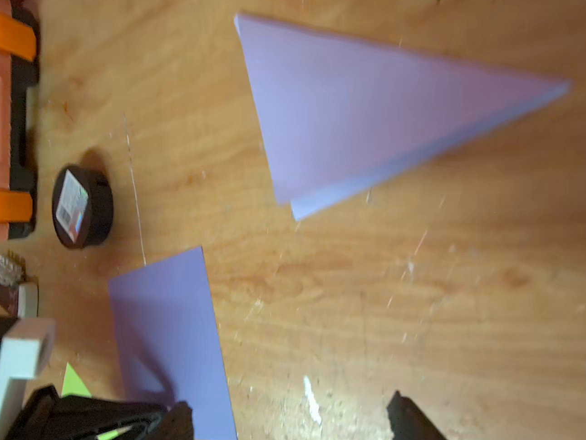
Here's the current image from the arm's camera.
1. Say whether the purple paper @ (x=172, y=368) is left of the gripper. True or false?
true
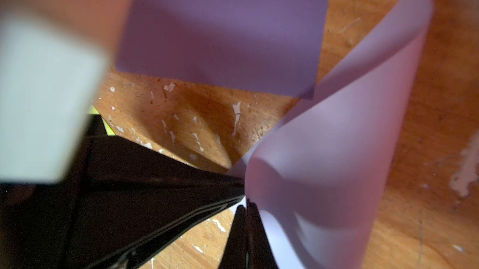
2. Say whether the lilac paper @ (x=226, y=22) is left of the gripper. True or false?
true
